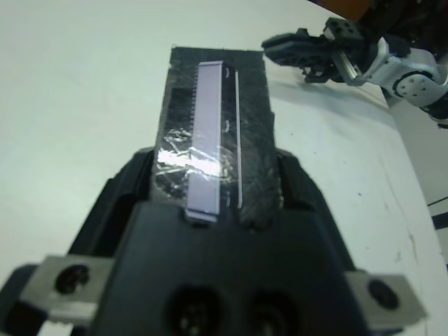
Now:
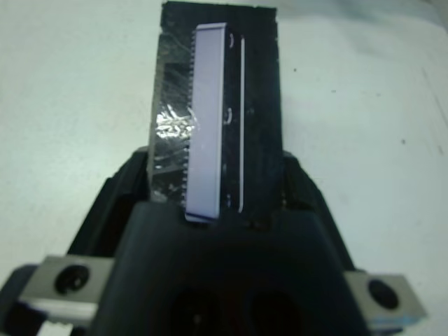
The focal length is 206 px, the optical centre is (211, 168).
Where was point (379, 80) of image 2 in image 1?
[346, 155]
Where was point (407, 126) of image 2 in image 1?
[362, 185]
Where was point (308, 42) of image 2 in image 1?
[303, 123]
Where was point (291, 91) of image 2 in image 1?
[289, 146]
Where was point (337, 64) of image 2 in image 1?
[320, 139]
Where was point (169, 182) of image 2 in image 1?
moved
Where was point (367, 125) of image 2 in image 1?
[335, 177]
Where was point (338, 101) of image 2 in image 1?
[318, 160]
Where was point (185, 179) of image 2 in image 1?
moved
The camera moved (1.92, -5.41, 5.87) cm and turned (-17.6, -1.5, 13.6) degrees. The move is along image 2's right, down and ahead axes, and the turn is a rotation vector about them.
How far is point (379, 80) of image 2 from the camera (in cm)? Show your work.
Same point in image 1: (346, 155)
Lens distortion: small
With the camera's turn undone = (346, 155) rotated by (17.6, 1.5, -13.6) degrees = (352, 50)
Disparity in y = 50 - 80 = -30 px
Pixels from centre = 50 - 168 = -118 px
Depth = (focal length * move down - pixels from centre * move ahead) / disparity = (206 * (-5.41) - (-118) * 5.87) / (-30) = (-1114.46 - (-692.66)) / (-30) = -421.8 / (-30) = 14.1 cm
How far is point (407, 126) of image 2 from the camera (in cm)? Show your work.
Same point in image 1: (362, 185)
Lens distortion: small
With the camera's turn undone = (362, 185) rotated by (17.6, 1.5, -13.6) degrees = (370, 81)
Disparity in y = 81 - 126 = -45 px
Pixels from centre = 81 - 168 = -87 px
Depth = (focal length * move down - pixels from centre * move ahead) / disparity = (206 * (-5.41) - (-87) * 5.87) / (-45) = (-1114.46 - (-510.69)) / (-45) = -603.77 / (-45) = 13.4 cm
